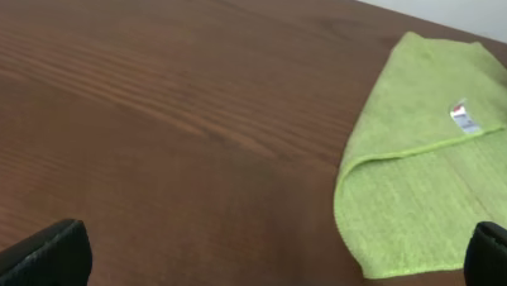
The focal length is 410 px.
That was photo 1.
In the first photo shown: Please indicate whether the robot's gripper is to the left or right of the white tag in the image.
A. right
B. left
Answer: B
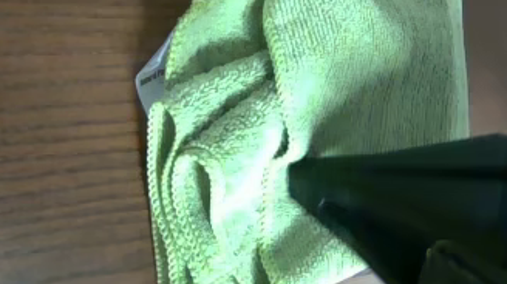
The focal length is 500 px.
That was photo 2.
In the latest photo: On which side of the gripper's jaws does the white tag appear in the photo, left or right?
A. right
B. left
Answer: B
